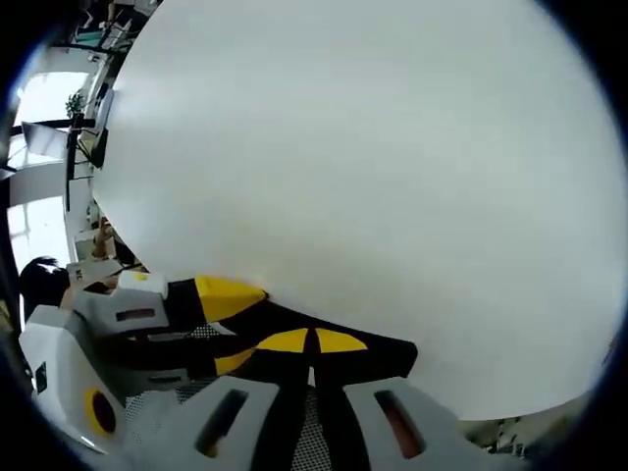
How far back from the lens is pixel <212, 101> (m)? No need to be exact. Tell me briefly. The range from the camera to pixel <212, 101> is 0.13 metres.
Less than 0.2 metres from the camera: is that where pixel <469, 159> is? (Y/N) Y
